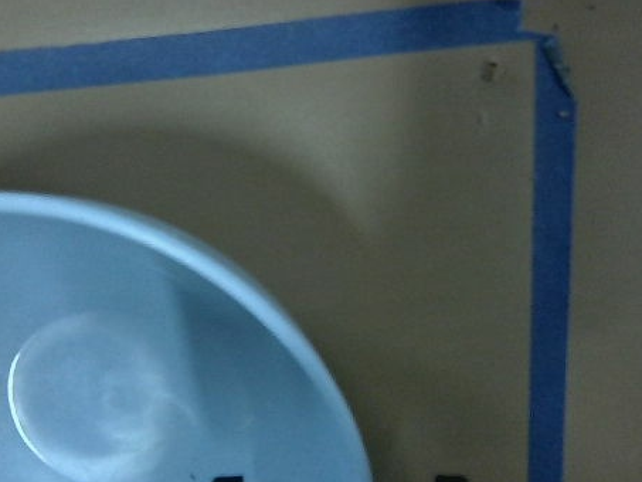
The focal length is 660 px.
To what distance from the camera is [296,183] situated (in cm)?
16.9

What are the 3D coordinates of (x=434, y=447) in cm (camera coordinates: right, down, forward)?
(3.3, 5.9, 18.8)

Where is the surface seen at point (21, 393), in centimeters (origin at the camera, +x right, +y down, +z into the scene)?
(-8.1, 4.1, 17.3)

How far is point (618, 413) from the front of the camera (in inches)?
7.32

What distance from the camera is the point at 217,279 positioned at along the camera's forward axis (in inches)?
5.44

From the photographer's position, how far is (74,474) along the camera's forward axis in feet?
0.587

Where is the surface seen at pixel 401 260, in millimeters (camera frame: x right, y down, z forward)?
(21, 5, 174)

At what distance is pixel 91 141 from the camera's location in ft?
0.542

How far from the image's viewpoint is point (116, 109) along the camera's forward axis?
164 millimetres

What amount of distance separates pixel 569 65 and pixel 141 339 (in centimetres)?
12.8

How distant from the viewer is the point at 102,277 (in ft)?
0.529

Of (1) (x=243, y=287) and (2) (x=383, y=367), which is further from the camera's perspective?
(2) (x=383, y=367)

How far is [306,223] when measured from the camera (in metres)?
0.171

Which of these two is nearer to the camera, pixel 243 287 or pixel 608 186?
pixel 243 287

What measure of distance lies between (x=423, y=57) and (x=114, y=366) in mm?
112

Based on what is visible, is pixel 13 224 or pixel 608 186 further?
pixel 608 186

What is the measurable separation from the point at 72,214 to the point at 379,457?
112 millimetres

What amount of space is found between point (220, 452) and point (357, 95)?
10.2 cm

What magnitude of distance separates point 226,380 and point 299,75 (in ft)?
0.263

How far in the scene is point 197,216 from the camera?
0.170 meters

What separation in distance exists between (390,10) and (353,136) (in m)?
0.031
